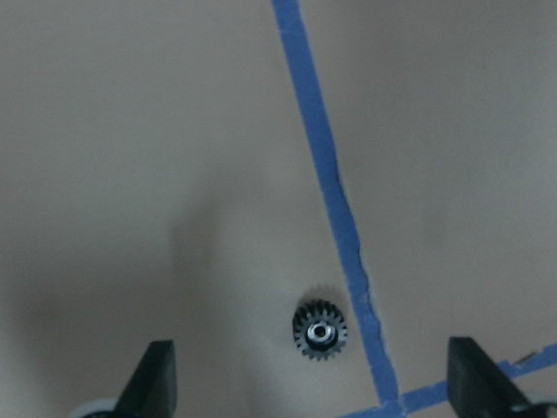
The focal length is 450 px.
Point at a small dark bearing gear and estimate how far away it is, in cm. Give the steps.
Position in the image: (320, 325)
Opposite edges: (312, 301), (327, 359)
Apparent size = √((327 − 312)² + (359 − 301)²) = 60 px
Actual size ≈ 2.5 cm
Distance from the camera = focal length × actual size / apparent size = 450 × 2.5 / 60 = 18.8 cm
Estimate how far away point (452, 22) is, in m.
0.17
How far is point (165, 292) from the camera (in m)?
0.18
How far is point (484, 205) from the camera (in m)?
0.19
